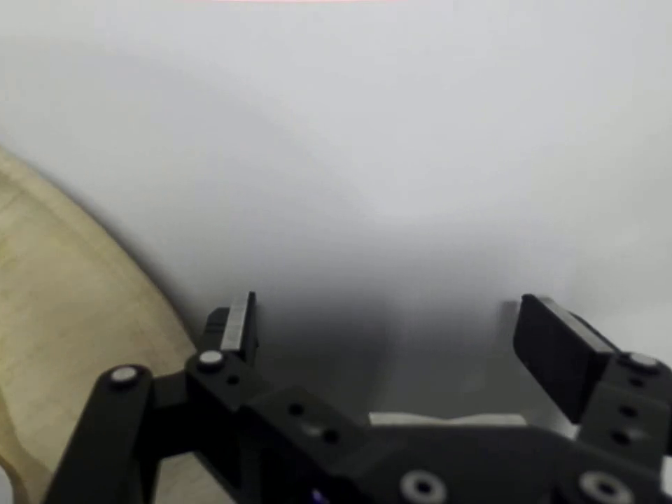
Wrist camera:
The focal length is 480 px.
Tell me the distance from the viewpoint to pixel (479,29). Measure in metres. 0.147 m
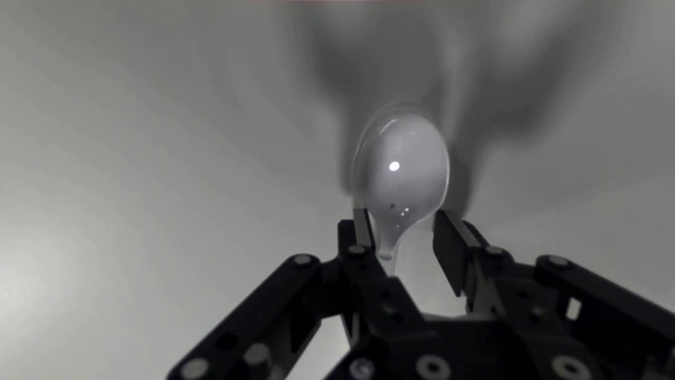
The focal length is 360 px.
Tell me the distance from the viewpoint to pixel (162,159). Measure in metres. 0.181 m
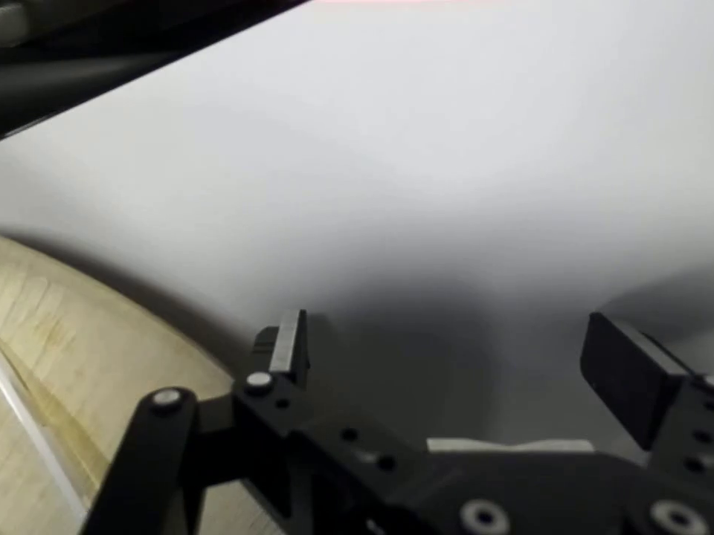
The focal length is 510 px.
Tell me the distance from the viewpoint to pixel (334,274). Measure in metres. 0.168 m
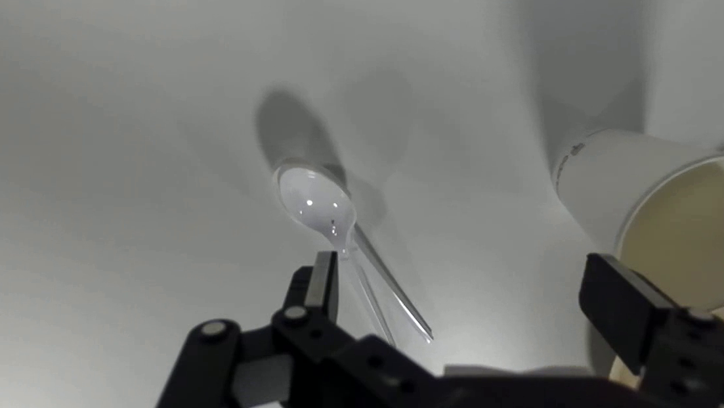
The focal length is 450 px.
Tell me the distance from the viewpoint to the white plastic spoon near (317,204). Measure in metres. 0.258 m
